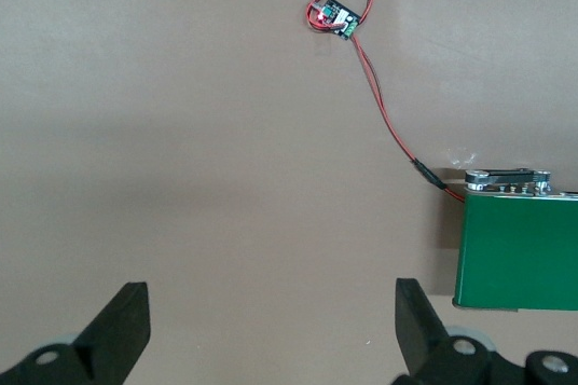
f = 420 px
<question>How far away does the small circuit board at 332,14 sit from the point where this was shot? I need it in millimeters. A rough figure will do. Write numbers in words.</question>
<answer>Five hundred forty-two millimetres.</answer>
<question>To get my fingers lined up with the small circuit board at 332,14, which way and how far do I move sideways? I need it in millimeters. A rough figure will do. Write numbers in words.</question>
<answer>Fifty-one millimetres to the right.</answer>
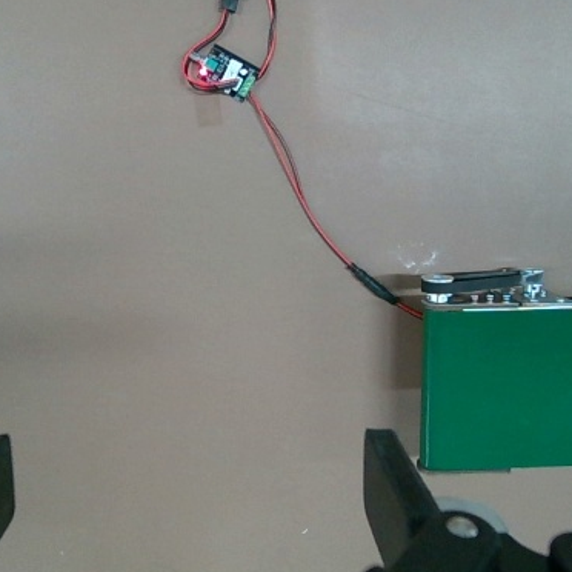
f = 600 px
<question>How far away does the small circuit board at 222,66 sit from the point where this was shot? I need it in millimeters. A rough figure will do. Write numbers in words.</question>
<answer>Five hundred forty-nine millimetres.</answer>
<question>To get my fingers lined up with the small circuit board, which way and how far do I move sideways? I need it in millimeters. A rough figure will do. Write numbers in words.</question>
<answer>Three millimetres to the right.</answer>
